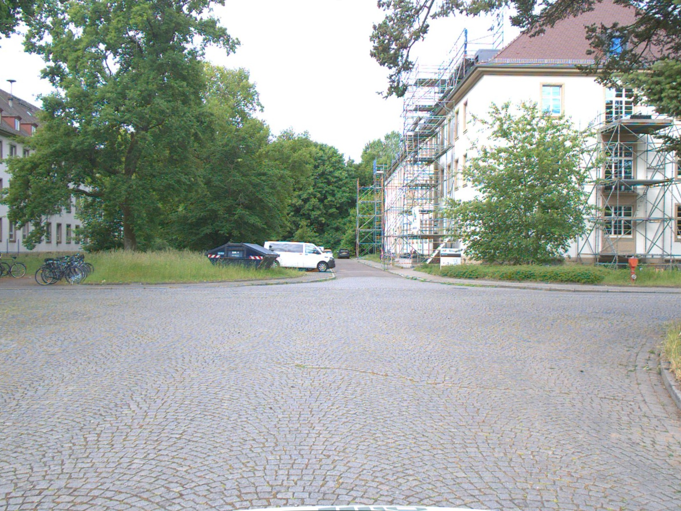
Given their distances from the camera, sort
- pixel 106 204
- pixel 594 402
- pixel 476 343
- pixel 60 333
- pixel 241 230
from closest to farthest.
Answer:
pixel 594 402 → pixel 476 343 → pixel 60 333 → pixel 106 204 → pixel 241 230

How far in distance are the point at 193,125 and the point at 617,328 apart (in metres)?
39.3

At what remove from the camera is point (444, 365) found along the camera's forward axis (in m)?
9.12

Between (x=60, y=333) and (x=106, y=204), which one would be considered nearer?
(x=60, y=333)

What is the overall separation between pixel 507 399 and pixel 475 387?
502 mm

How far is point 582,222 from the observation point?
3512cm

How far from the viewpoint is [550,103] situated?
4215cm

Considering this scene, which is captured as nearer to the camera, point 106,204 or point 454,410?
point 454,410

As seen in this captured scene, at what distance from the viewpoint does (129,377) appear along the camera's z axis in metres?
8.21

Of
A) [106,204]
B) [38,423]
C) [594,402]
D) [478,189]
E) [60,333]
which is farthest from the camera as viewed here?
[106,204]

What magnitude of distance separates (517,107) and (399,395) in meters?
37.6

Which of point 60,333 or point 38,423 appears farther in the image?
point 60,333

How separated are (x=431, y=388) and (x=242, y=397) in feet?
6.91

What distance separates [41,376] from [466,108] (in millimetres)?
42711

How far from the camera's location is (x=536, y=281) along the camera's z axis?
105 feet

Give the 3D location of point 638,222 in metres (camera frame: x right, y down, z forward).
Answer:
(18.26, -1.91, 42.24)

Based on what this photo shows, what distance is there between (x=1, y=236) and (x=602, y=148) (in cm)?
5313

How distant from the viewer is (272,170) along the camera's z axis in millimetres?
67346

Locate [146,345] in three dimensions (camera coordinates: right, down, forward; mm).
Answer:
(-3108, 1367, 10981)

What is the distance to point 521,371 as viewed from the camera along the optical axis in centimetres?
880

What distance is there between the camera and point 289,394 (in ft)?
23.8

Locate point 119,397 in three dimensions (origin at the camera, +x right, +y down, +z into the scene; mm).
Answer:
(-2295, 1409, 7138)

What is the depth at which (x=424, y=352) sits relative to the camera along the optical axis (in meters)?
10.3
